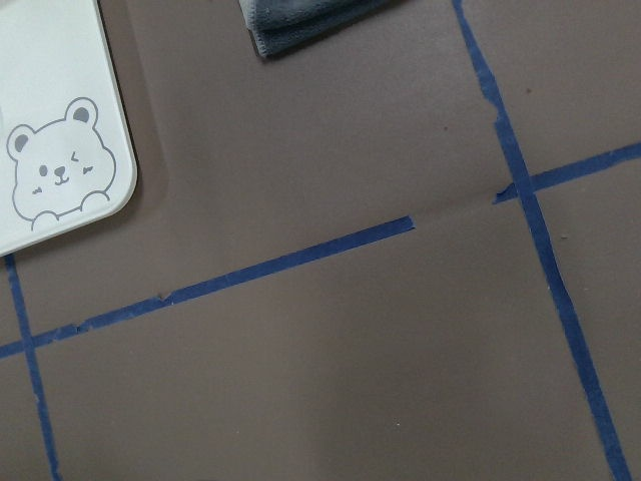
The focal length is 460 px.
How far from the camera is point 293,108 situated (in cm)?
33.2

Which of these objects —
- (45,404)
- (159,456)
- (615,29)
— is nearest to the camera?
(615,29)

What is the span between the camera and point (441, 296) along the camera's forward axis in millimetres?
301

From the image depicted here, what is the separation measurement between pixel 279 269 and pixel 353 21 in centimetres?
18.1

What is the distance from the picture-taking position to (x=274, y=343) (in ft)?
1.072

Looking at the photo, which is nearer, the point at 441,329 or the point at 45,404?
the point at 441,329

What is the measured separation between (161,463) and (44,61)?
1.109 feet

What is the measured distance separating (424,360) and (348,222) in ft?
0.340

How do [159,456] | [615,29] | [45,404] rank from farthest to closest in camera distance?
[45,404] > [159,456] > [615,29]

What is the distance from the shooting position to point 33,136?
0.385 meters

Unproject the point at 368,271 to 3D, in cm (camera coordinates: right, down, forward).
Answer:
(3.1, 2.2, 31.3)

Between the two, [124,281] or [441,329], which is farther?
[124,281]

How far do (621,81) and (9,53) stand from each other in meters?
0.470

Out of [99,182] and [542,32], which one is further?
[99,182]

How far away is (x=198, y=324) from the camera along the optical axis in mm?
342

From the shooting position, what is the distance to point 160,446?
345 mm

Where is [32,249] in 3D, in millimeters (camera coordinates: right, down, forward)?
(-239, 8, 382)

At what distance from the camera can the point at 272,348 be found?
1.073 ft

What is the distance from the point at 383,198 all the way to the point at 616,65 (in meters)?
0.163

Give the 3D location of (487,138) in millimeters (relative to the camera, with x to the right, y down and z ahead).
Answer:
(107, -65, 298)

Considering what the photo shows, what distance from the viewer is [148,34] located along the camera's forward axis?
365mm

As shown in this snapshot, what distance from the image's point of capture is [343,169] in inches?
12.62

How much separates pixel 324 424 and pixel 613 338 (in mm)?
189
